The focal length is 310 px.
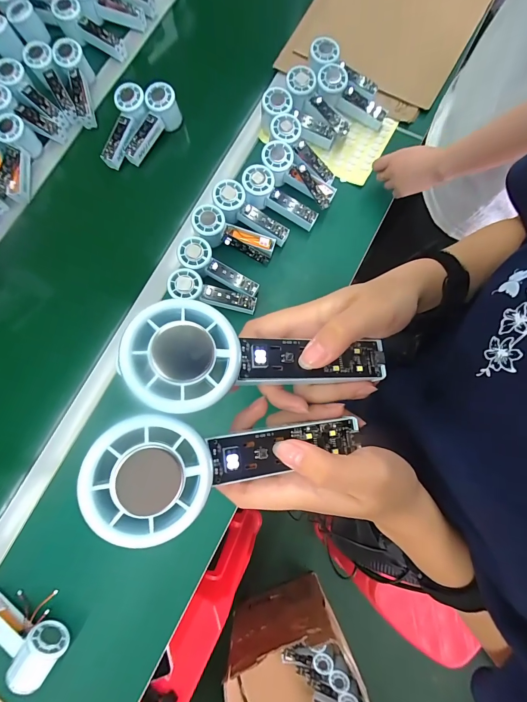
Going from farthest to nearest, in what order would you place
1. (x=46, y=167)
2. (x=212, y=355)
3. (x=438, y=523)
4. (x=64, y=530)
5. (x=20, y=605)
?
(x=46, y=167), (x=64, y=530), (x=20, y=605), (x=438, y=523), (x=212, y=355)

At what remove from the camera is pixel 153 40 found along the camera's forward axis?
719 millimetres

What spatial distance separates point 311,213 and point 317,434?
49.1 centimetres

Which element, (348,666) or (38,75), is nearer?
(38,75)

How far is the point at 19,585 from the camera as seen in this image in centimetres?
50.4

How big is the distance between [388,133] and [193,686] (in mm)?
1183

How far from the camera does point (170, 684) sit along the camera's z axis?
0.633 m

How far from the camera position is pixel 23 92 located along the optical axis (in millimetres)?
615

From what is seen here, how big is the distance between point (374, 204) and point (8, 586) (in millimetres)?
939

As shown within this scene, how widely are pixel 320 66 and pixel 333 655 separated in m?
1.424

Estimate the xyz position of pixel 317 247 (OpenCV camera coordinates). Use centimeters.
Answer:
(11.8, -22.5, 68.4)

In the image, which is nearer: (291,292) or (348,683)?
(291,292)

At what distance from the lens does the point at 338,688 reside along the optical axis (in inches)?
33.79

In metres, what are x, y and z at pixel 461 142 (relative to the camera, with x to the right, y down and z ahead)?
(0.289, -0.304, 0.459)

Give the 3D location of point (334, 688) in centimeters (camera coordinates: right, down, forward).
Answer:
(19.5, 93.1, 86.8)

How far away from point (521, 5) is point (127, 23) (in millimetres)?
717

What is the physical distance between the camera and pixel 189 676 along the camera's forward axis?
641 mm

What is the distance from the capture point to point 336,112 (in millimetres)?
606

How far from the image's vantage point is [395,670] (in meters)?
1.425

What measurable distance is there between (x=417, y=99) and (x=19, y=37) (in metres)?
1.690

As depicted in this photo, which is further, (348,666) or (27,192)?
(348,666)

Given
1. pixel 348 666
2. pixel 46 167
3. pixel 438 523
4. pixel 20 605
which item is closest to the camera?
pixel 438 523

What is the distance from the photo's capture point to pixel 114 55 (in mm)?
661
